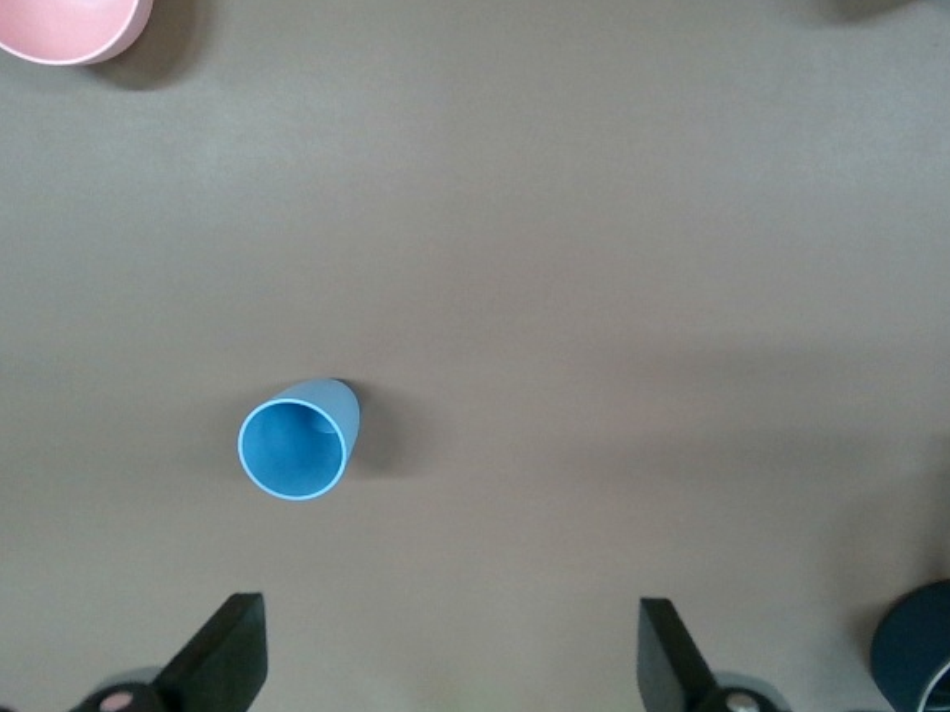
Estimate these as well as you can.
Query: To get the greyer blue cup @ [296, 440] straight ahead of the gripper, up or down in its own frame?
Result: down
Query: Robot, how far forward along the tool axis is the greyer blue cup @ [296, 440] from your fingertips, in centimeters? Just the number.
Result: 37.1
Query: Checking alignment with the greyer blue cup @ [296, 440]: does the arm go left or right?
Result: left
